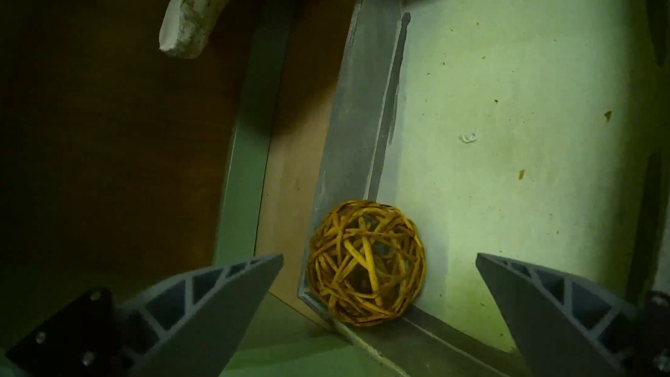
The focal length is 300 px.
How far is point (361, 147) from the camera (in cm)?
24.6
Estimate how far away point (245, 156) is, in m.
0.41
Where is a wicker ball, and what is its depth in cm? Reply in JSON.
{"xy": [365, 268], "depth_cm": 15.6}
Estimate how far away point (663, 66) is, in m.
0.12
